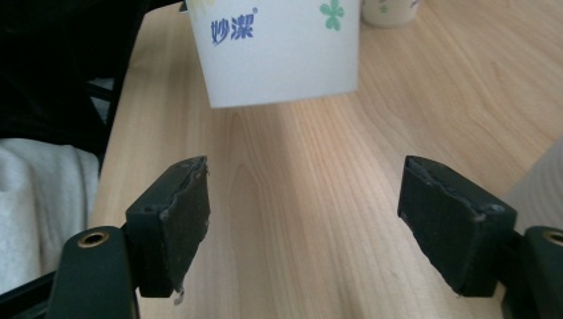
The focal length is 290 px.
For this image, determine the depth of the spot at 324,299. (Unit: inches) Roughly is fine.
approximately 6 in
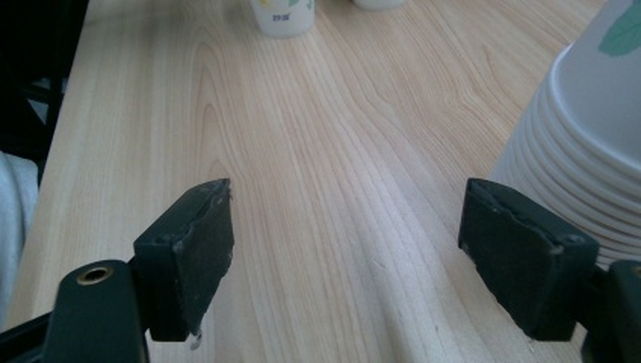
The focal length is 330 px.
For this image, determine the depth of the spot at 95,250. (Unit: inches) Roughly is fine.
approximately 8 in
